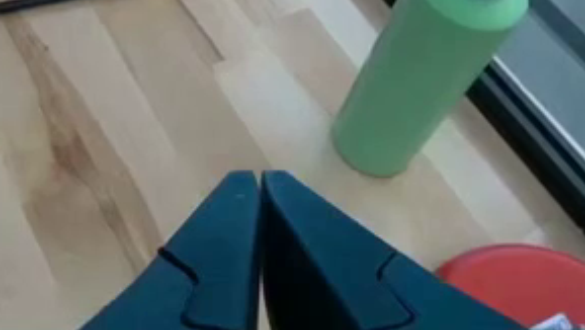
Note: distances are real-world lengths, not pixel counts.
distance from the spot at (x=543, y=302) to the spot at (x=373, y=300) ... 0.301 m
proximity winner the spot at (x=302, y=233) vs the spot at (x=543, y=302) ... The spot at (x=302, y=233)
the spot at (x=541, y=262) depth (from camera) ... 0.357 m
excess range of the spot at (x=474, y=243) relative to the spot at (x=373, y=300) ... 0.312 m
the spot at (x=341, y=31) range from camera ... 0.435 m
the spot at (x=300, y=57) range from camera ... 0.416 m
